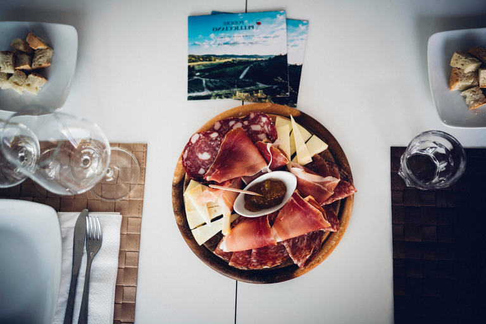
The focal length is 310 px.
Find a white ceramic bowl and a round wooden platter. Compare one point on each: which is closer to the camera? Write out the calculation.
White ceramic bowl: at (261, 178), depth ≈ 43.2 cm
Round wooden platter: at (287, 265), depth ≈ 47.6 cm
Depths: 43.2 < 47.6
Answer: white ceramic bowl
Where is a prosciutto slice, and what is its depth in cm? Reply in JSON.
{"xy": [235, 158], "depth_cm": 44.5}
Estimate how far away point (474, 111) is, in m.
0.483
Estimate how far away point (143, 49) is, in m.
0.549
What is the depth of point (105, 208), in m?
0.515
